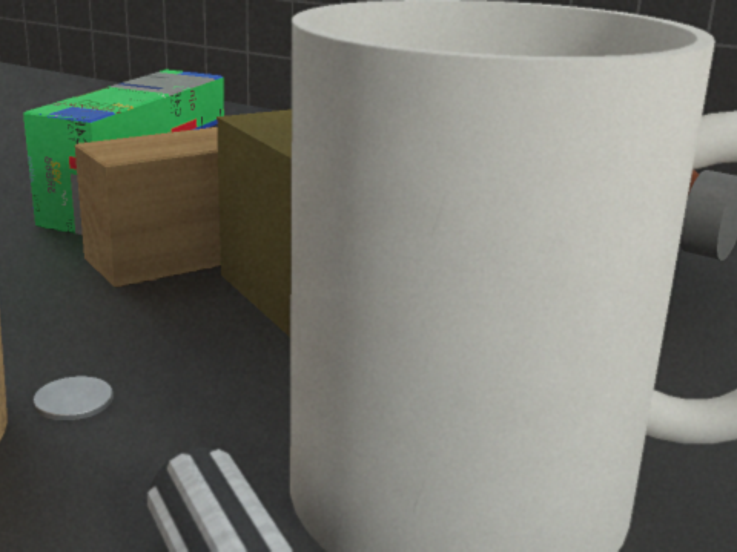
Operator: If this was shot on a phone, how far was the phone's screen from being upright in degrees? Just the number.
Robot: 23
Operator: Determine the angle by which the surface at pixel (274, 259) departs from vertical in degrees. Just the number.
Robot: 0
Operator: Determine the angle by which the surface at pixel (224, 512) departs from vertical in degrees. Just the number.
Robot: 80
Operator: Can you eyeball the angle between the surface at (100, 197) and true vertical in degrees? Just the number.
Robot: 0
